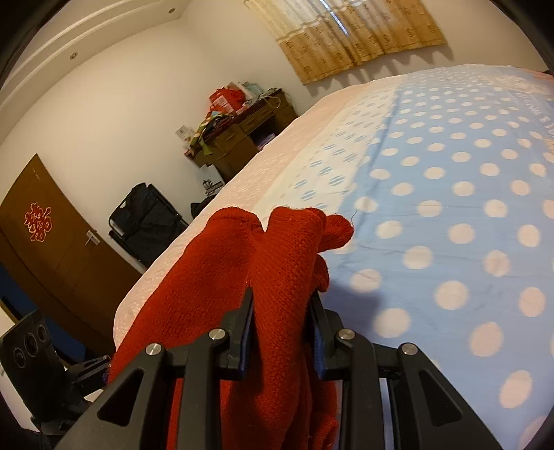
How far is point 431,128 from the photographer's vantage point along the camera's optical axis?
0.939ft

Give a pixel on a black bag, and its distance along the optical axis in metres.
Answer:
[145, 215], 1.589 metres

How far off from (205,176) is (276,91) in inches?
48.02

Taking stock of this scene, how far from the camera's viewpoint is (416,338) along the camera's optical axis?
0.413 feet

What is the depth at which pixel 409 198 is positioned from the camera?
0.741ft

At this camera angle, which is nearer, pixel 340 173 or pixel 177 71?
pixel 340 173

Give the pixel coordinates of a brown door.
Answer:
(45,249)

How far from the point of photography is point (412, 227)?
0.200 m

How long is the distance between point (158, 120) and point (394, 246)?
2.331 metres

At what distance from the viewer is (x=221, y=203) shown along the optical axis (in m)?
0.591

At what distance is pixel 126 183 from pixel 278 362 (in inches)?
83.40

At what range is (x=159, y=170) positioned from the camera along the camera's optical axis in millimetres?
1762

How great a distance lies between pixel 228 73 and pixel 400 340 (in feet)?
9.919

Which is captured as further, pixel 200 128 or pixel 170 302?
pixel 200 128

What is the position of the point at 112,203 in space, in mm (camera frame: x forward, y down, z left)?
(1484, -321, 1513)

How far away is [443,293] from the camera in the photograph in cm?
13.5

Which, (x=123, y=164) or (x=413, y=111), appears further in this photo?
(x=123, y=164)

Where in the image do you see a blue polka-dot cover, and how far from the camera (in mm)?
[450,208], 179 mm

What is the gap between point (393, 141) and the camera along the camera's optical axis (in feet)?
1.082

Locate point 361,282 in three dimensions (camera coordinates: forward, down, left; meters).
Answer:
(0.195, 0.043, -0.081)
